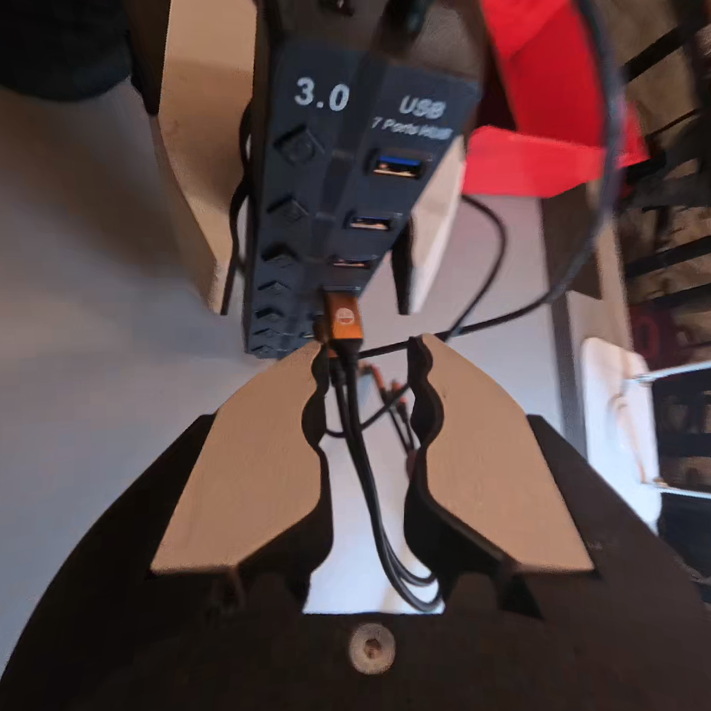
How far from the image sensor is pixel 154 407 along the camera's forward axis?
228 millimetres

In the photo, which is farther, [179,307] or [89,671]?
[179,307]

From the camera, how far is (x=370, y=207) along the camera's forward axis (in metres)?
0.116

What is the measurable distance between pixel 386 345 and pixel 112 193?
199 mm

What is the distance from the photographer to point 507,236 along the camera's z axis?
44.1 cm

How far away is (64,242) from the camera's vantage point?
22.3 cm

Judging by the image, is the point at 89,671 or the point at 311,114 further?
the point at 311,114

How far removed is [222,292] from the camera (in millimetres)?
127

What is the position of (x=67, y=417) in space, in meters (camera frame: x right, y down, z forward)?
(-0.145, 0.032, 0.208)

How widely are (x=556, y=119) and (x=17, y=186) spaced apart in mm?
533

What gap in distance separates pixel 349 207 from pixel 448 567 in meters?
0.093

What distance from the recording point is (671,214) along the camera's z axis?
2234 mm

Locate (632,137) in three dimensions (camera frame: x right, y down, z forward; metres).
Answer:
(0.304, -0.235, 0.423)

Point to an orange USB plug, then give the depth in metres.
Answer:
(344,319), 0.146 metres

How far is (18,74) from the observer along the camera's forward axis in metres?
0.218

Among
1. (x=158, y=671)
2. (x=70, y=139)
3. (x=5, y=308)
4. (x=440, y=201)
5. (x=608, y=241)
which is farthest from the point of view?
(x=608, y=241)

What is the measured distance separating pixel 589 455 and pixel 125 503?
19.51 inches

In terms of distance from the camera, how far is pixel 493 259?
1.380 feet
